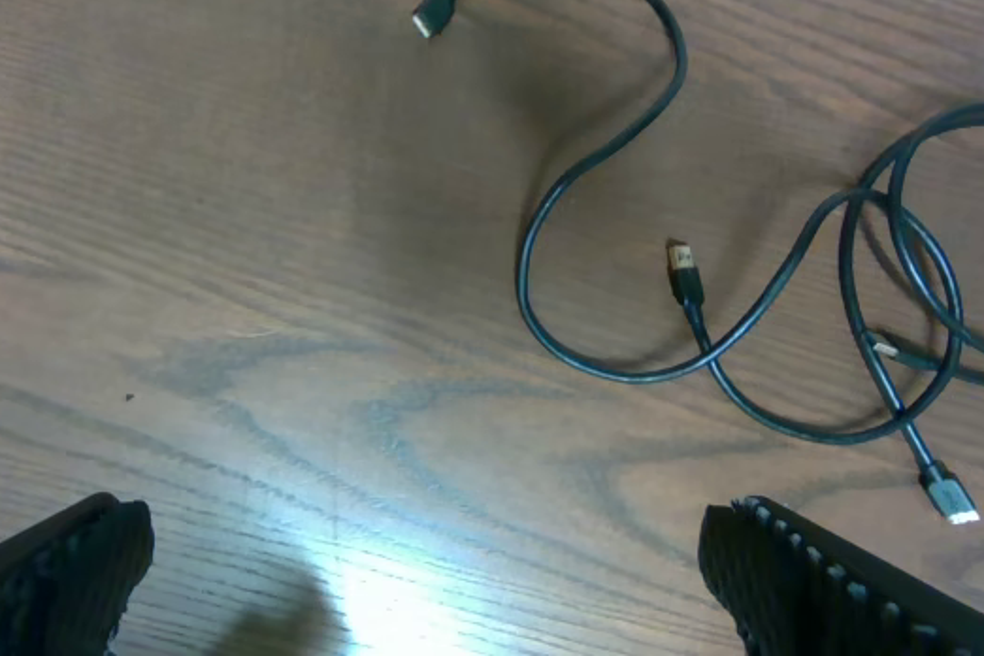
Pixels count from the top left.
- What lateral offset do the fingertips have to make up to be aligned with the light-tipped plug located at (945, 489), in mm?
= right: 266
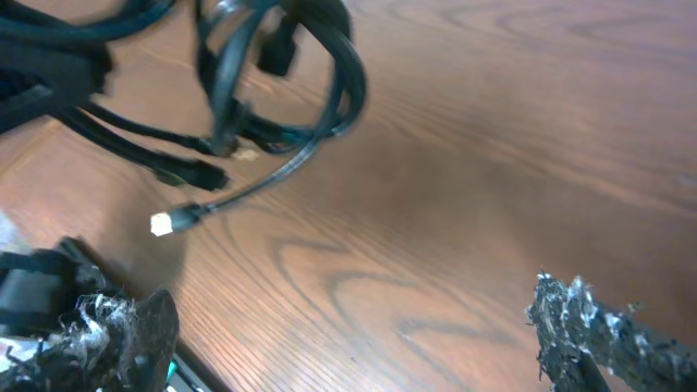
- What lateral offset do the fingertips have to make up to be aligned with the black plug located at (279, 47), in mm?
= left: 32
